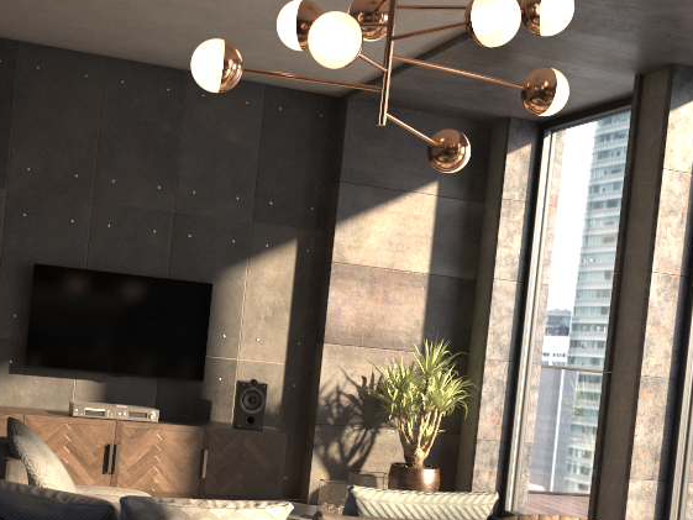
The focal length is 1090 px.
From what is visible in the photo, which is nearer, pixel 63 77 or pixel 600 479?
pixel 600 479

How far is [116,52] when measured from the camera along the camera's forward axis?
7638 mm

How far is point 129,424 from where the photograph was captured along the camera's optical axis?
23.6 feet

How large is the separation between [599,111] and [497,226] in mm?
1142

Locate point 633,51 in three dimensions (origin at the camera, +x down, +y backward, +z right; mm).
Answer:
(-1156, -6312, 1599)

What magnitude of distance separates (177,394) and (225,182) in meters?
1.59

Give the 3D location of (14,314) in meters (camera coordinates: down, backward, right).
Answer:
(0.37, -7.47, -2.30)

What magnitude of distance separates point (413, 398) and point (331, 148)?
1.97 meters

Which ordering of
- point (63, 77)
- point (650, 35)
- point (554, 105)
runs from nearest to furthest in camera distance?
point (554, 105) < point (650, 35) < point (63, 77)

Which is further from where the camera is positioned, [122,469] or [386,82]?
[122,469]

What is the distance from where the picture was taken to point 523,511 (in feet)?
25.9

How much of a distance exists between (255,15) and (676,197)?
8.71ft

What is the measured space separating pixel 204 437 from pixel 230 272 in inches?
51.3

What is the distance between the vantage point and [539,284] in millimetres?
8133

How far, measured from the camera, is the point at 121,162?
7.77 metres

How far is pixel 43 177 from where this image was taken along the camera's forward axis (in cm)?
758

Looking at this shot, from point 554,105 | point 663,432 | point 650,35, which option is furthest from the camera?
point 663,432

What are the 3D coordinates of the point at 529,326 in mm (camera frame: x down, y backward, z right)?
(502, -8184, 1362)

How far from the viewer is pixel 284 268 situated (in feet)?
26.8

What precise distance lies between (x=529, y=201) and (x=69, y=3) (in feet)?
11.9

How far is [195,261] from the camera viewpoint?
26.0 feet

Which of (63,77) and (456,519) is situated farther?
(63,77)

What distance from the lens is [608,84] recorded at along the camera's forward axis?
7.08 metres
